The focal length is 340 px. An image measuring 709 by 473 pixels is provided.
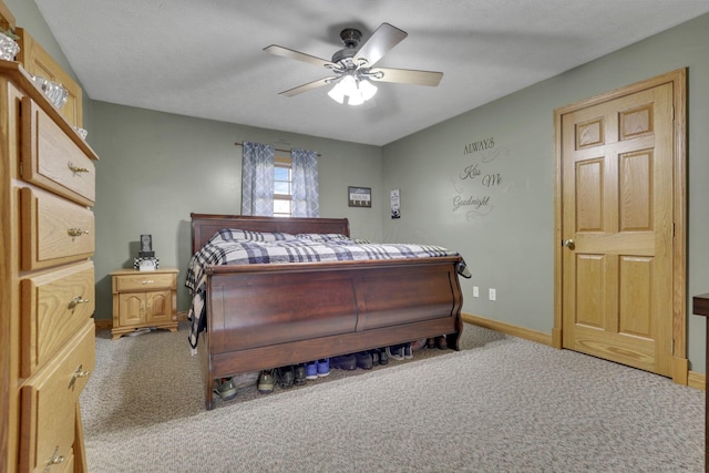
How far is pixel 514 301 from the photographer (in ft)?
10.9

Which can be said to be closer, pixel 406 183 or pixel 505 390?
pixel 505 390

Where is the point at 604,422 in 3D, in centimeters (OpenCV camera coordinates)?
(126, 94, 174)

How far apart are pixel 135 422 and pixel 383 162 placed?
14.3 feet

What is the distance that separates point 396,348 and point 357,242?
1676 millimetres

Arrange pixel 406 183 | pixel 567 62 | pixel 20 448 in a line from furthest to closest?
1. pixel 406 183
2. pixel 567 62
3. pixel 20 448

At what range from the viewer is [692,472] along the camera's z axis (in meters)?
1.36

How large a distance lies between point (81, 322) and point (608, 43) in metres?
3.43

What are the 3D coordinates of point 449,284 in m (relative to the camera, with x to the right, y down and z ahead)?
(0.77, 0.39, 2.80)

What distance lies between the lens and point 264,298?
6.83 feet

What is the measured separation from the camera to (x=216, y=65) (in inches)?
111

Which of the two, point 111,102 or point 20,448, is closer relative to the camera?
point 20,448

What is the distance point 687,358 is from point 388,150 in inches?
156

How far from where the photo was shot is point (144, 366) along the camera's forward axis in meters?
2.54

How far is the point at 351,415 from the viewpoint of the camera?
1.82 m

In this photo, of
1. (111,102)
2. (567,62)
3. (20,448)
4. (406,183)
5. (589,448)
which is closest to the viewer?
(20,448)

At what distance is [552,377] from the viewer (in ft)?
7.57

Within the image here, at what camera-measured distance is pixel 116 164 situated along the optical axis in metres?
3.63

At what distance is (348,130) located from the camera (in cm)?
450

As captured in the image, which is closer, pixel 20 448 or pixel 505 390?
pixel 20 448

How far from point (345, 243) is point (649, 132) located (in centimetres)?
277

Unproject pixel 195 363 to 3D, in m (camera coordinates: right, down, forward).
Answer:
(-1.20, 0.96, 2.59)

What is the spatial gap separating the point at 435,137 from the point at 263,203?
90.5 inches
